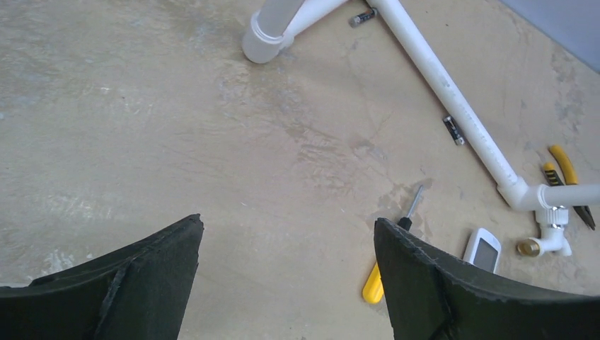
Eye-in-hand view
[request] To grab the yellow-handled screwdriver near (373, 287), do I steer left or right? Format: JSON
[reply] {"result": "right"}
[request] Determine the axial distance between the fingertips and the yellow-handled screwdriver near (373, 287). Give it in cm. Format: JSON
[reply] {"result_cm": 3.5}
